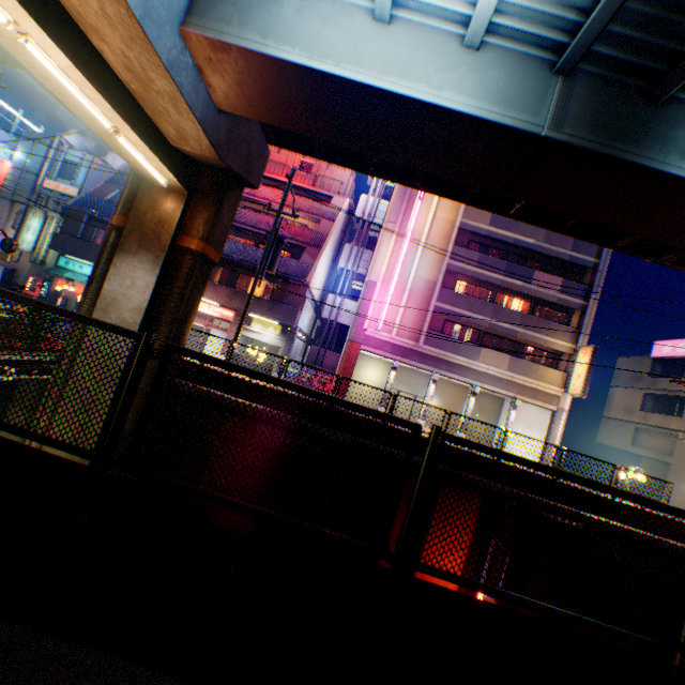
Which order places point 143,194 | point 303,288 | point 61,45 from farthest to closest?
point 303,288
point 143,194
point 61,45

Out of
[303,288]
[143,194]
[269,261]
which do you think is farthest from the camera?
[303,288]

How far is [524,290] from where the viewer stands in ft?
78.4

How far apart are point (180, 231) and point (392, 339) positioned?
15.8 metres

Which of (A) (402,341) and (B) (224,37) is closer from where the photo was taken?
(B) (224,37)

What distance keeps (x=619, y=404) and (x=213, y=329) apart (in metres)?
36.4

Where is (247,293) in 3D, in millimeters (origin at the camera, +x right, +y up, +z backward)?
(-6447, 3315, -23312)

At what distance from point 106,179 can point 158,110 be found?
24.0 meters

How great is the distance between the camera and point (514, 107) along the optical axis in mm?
6406

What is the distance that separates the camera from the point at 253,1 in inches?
260

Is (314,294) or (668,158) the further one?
(314,294)

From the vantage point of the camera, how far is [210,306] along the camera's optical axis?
24297 mm

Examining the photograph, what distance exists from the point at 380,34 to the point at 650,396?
117 ft

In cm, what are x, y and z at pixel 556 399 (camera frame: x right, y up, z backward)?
(1468, -394, -2355)

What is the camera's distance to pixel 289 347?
78.6ft

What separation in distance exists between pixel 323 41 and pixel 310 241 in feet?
64.5

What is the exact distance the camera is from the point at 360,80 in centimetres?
647

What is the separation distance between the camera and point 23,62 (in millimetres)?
6707

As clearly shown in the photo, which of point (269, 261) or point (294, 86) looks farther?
point (269, 261)

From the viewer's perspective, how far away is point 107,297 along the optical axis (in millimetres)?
10656

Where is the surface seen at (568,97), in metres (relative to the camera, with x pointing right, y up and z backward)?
(4.24, 4.58, -6.41)

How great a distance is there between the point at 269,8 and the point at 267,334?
1871cm

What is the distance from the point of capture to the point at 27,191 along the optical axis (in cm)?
2653
